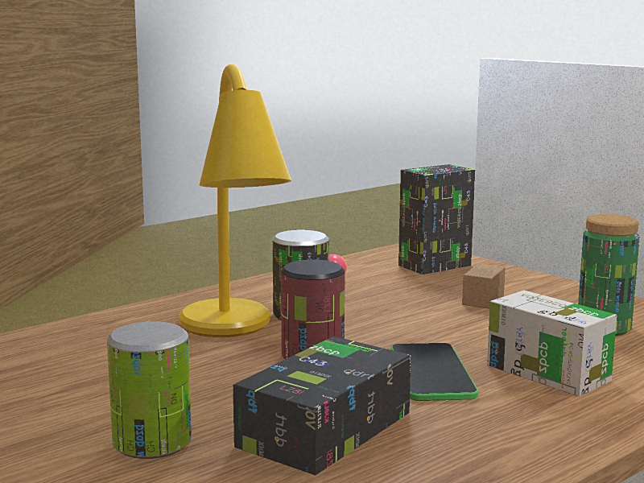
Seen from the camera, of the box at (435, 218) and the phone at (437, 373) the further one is the box.
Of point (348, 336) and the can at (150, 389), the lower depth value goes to the can at (150, 389).
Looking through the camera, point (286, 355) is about 110 centimetres away.
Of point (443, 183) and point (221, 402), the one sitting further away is point (443, 183).
